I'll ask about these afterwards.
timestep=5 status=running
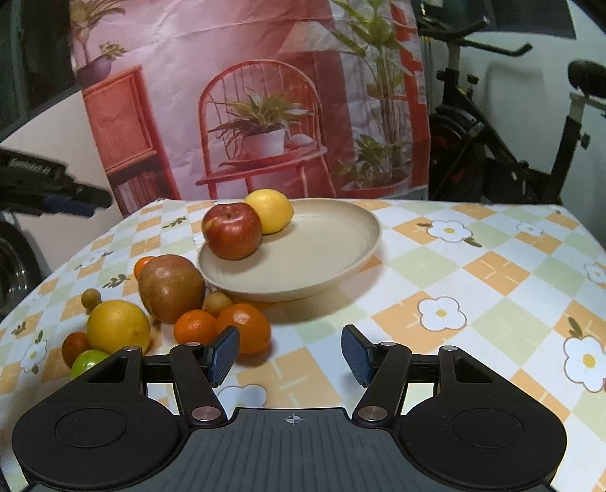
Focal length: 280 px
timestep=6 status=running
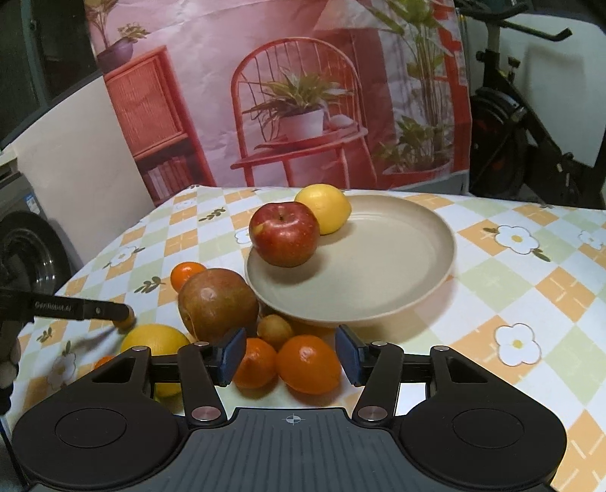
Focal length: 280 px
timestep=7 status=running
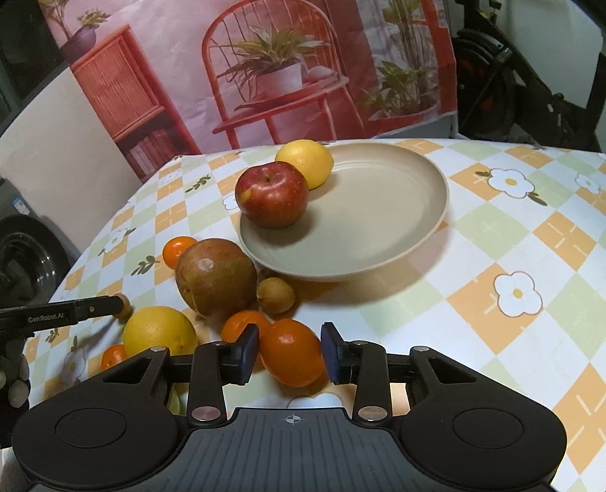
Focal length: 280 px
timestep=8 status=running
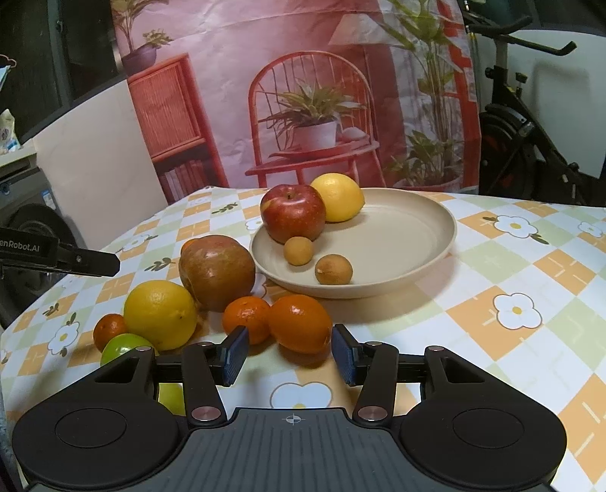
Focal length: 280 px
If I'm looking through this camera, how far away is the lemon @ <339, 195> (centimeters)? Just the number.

29.9

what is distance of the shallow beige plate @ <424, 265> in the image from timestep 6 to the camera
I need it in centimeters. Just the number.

23.7

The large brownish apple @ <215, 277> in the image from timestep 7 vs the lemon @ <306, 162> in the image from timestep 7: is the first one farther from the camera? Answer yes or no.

No.

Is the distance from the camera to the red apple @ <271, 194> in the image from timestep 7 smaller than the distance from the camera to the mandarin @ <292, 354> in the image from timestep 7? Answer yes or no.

No.

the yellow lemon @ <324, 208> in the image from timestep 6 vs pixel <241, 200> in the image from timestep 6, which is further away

pixel <241, 200> in the image from timestep 6

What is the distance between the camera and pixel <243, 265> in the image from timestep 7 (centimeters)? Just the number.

20.9

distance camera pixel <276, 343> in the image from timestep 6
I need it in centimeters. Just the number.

19.7

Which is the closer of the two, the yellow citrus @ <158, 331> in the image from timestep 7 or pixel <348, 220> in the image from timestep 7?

yellow citrus @ <158, 331> in the image from timestep 7

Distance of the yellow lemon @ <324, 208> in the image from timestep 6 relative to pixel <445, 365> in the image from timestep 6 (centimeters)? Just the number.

23.1

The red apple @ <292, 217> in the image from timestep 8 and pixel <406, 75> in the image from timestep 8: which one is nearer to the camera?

red apple @ <292, 217> in the image from timestep 8

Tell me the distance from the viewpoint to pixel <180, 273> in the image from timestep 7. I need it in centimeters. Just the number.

20.3

